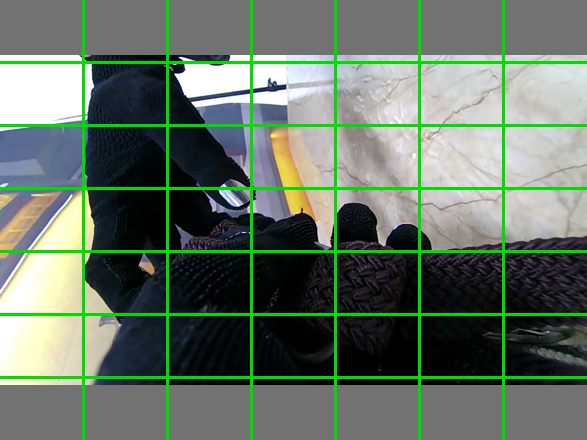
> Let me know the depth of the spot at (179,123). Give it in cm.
The depth is 11.9 centimetres.
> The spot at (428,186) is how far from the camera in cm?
21.6 centimetres from the camera.
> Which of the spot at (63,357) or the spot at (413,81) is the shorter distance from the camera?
The spot at (413,81), it seems.
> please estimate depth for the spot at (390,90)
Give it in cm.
About 24.7 centimetres.
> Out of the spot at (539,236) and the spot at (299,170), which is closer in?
The nearer one is the spot at (539,236).
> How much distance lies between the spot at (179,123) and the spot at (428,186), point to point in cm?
About 19.9 centimetres, straight-line.
